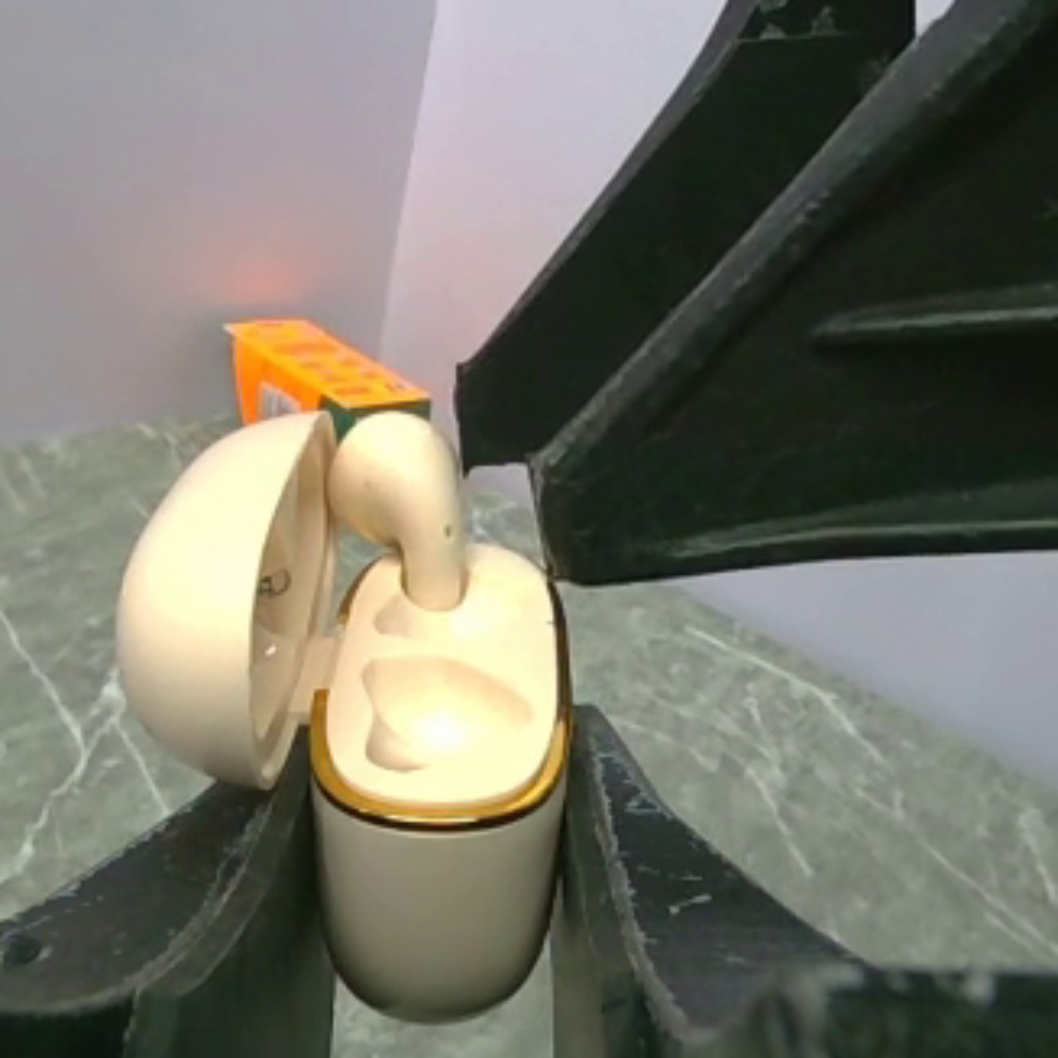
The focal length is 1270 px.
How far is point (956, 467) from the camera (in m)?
0.135
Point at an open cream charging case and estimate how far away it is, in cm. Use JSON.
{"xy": [438, 829], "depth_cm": 10.0}
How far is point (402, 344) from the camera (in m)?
1.011
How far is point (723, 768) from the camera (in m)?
0.658
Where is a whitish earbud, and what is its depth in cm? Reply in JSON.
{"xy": [402, 490], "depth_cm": 13.3}
